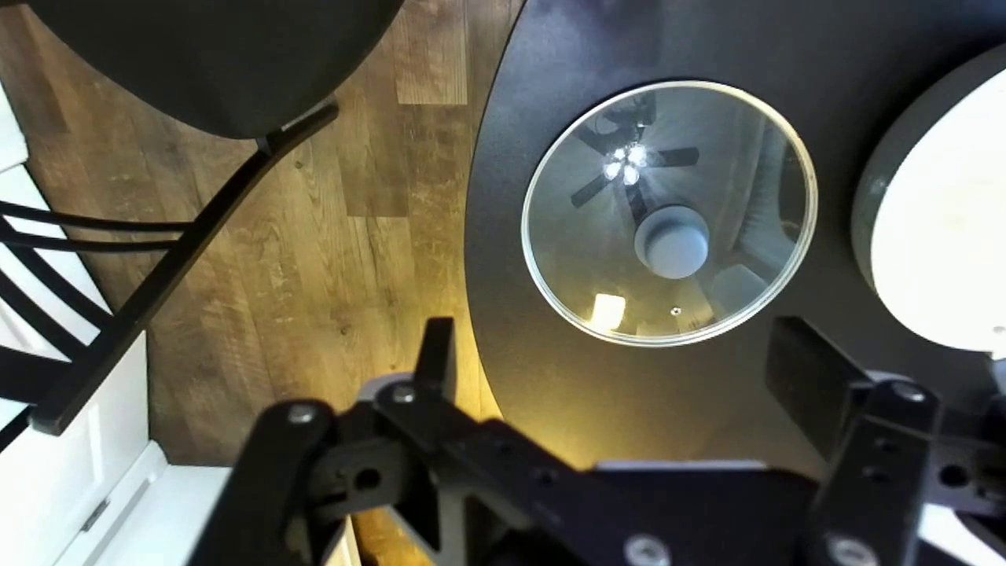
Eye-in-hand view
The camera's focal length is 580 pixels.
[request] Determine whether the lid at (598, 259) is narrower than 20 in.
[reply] Yes.
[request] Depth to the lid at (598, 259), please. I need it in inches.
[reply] 22.3 in.
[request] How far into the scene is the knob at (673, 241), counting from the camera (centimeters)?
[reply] 50.3 cm.
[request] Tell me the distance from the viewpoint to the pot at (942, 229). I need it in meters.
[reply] 0.471 m.
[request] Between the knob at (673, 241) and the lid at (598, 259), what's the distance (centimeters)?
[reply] 8.5 cm.
